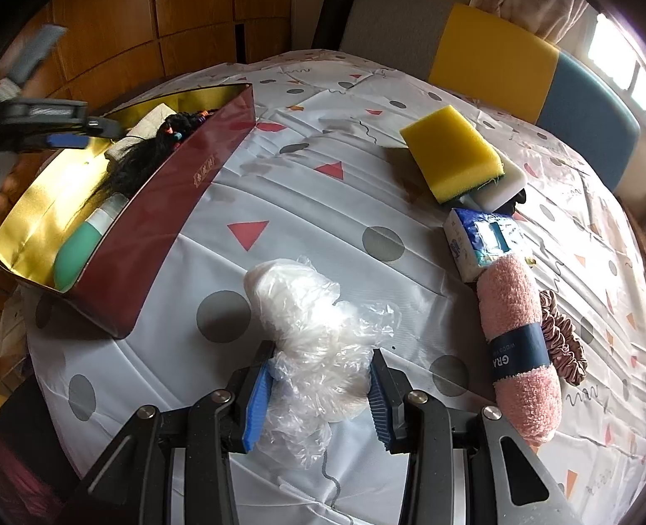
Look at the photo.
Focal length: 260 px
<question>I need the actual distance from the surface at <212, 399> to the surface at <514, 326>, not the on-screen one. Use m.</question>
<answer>0.151m</answer>
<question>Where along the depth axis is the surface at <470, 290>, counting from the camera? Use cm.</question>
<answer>15.9cm</answer>
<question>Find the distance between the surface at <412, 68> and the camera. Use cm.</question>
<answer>64.0cm</answer>
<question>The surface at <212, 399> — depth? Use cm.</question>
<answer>6.9cm</answer>
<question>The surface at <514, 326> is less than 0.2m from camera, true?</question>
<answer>Yes</answer>
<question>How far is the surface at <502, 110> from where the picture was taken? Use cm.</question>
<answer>52.4cm</answer>
